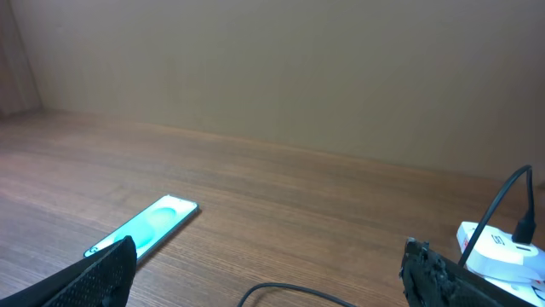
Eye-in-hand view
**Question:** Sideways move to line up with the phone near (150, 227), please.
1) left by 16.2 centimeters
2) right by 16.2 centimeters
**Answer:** 1

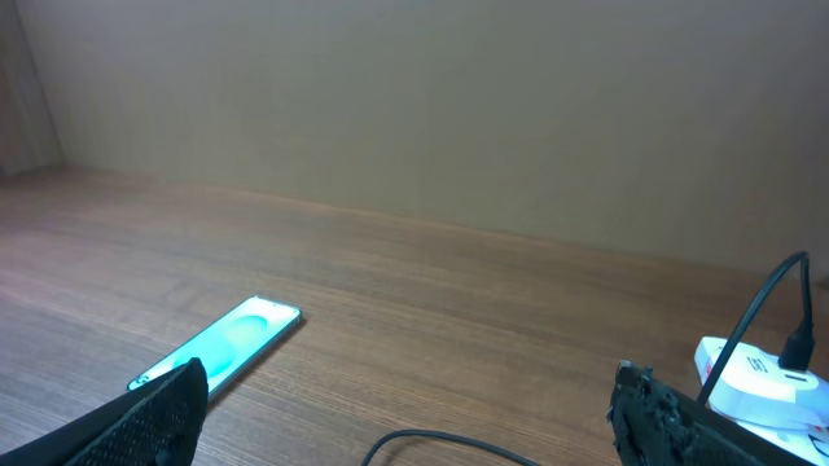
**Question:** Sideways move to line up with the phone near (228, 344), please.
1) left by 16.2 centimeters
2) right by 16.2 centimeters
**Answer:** 1

